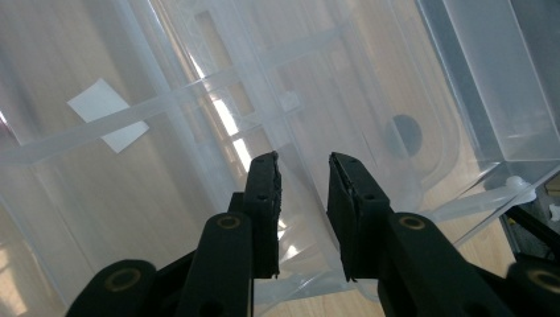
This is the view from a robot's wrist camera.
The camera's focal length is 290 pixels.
If I drew a straight line from the surface at (87, 141) to the surface at (312, 303), how long would it be? Roughly is fine.
9 in
Which is farther out, the surface at (21, 127) or the surface at (309, 21)?
the surface at (309, 21)
Tell me the distance from the viewpoint to the surface at (332, 73). Roughly is fine.
12 in
Find the distance between the surface at (87, 141) and the camera. Roughly is fine.
9 in
Tell me the distance between the camera and the surface at (101, 193). Roughly is fine.
9 in
what is distance between the surface at (167, 172) and the surface at (309, 21)
Roughly is fine.
8 in
